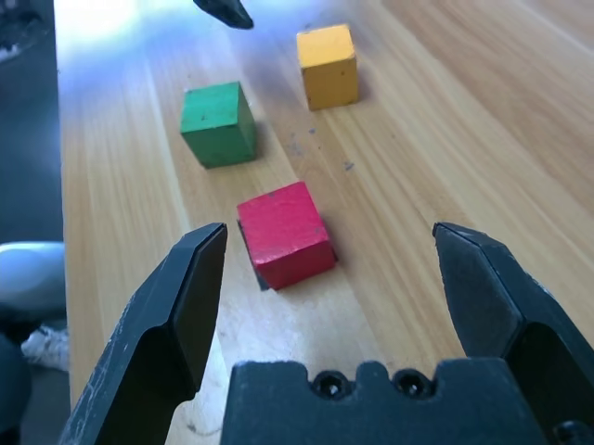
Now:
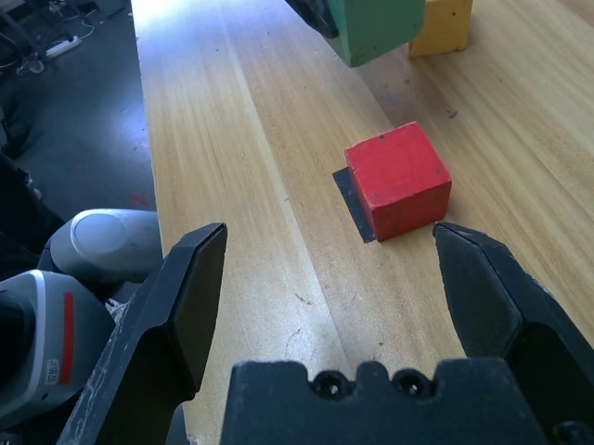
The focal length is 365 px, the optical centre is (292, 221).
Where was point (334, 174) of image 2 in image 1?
[239, 222]
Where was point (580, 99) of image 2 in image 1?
[455, 157]
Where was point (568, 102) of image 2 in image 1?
[446, 159]
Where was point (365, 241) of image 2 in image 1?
[262, 289]
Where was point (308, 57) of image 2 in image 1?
hidden
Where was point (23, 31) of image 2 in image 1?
out of view
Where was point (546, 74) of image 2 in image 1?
[430, 132]
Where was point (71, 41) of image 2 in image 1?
[9, 51]
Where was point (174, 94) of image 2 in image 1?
[92, 133]
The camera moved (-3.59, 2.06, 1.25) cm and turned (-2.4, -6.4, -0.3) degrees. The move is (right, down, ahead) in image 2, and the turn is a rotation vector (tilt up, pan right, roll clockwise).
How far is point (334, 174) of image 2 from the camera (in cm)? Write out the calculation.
Same point in image 1: (239, 222)
Lens distortion: small
Without the rotation = (239, 222) rotated by (2.4, 6.4, 0.3) degrees = (280, 207)
Shift in x = 280 - 334 = -54 px
Pixels from centre = 280 - 292 = -12 px
Depth = (focal length · move right - pixels from centre · move ahead) / shift = (365 · (-3.59) - (-12) · 1.25) / (-54) = (-1310.35 - (-15)) / (-54) = -1295.35 / (-54) = 24.0 cm
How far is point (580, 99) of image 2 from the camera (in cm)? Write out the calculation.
Same point in image 1: (455, 157)
Lens distortion: small
Without the rotation = (455, 157) rotated by (2.4, 6.4, 0.3) degrees = (509, 138)
Shift in x = 509 - 580 = -71 px
Pixels from centre = 509 - 292 = 217 px
Depth = (focal length · move right - pixels from centre · move ahead) / shift = (365 · (-3.59) - 217 · 1.25) / (-71) = (-1310.35 - 271.25) / (-71) = -1581.6 / (-71) = 22.3 cm
